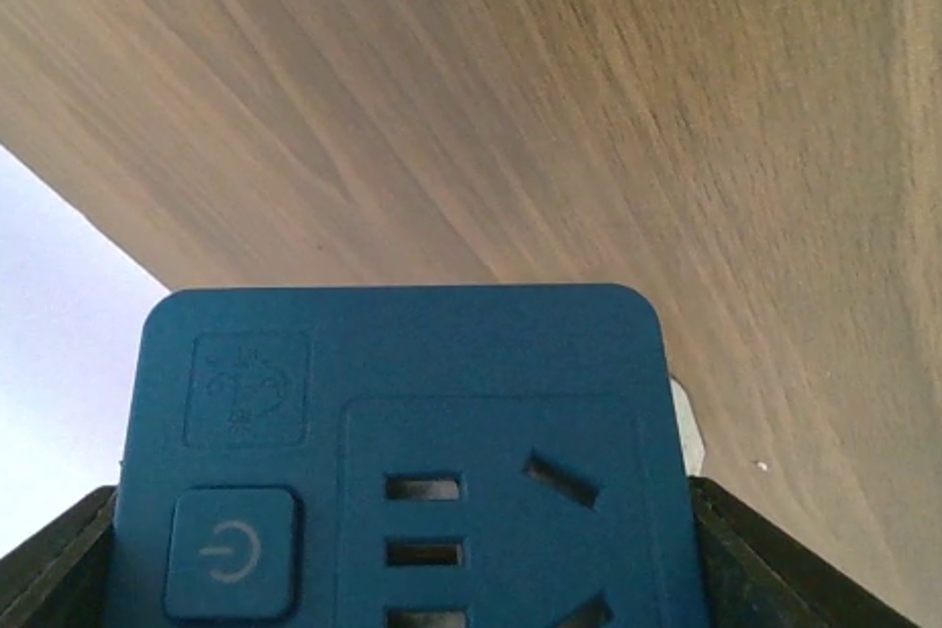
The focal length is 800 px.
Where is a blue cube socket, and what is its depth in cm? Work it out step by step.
Location: (406, 502)
Opposite edges: (119, 503), (688, 503)
Span in pixels = 688 - 119 = 569 px
Physical span ≈ 5.7 cm
Distance = focal length * physical span / span in pixels = 800 * 5.7 / 569 = 8.0 cm
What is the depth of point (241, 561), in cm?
7.6
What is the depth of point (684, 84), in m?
0.109
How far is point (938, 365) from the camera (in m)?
0.135
